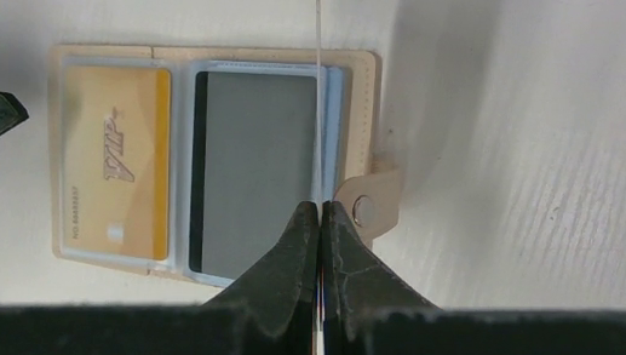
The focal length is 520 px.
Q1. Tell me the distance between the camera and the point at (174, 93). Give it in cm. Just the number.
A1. 22.4

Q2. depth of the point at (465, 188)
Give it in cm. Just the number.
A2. 19.5

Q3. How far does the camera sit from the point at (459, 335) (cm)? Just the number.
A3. 3.3

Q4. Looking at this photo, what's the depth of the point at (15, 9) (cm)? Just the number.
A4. 25.4

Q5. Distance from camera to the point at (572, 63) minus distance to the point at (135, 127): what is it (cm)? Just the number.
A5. -5.4

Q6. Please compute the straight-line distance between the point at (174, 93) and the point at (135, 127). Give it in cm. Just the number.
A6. 2.5

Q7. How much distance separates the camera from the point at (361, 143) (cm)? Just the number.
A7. 20.1

